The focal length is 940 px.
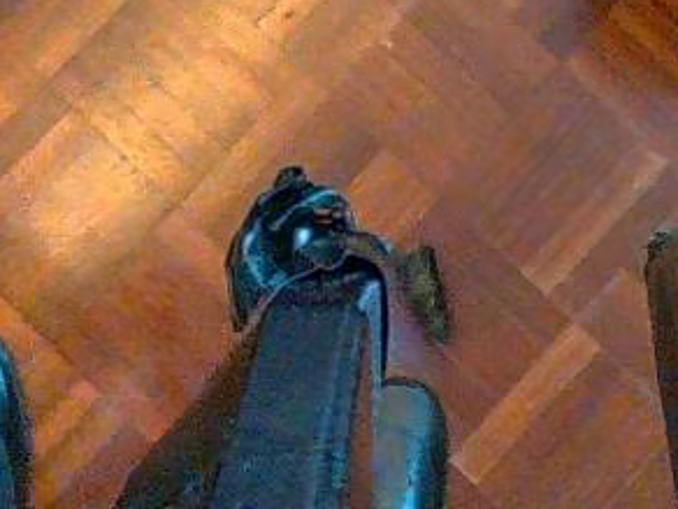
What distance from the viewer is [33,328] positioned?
69.6 centimetres

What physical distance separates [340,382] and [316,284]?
0.55 inches

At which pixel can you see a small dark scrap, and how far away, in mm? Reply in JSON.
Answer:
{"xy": [428, 287], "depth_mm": 677}

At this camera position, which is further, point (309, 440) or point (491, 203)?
point (491, 203)

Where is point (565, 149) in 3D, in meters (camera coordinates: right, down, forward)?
(0.167, -0.077, 0.675)

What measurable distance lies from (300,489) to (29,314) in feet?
2.196

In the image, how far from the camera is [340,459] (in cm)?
6.8

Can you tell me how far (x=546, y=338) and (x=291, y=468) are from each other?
2.062 feet

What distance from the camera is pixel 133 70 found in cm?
69.8

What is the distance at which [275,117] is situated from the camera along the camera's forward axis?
0.689 meters

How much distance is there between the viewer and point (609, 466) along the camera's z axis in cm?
66.6

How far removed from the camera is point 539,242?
0.675m

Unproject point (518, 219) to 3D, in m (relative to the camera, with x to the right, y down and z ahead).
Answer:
(0.132, -0.025, 0.676)

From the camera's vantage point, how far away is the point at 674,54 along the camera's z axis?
2.196 ft

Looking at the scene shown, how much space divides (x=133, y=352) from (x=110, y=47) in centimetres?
22.2

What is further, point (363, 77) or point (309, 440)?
point (363, 77)

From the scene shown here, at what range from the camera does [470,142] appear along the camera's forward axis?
67.9 centimetres
